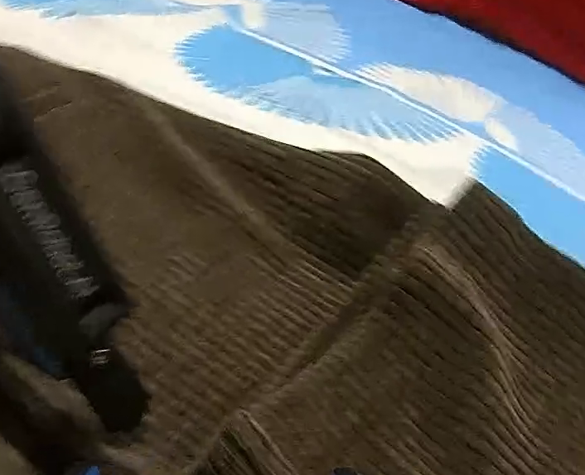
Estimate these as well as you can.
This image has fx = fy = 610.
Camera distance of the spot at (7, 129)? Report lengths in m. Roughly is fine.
Approximately 0.11 metres.
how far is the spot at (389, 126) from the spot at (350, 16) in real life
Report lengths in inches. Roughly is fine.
Roughly 14 inches.
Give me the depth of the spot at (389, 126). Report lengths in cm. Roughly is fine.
51 centimetres from the camera.
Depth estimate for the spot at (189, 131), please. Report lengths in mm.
356 millimetres, roughly.
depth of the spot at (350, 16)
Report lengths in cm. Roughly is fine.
80 centimetres from the camera.
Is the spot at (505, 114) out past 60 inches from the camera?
No.
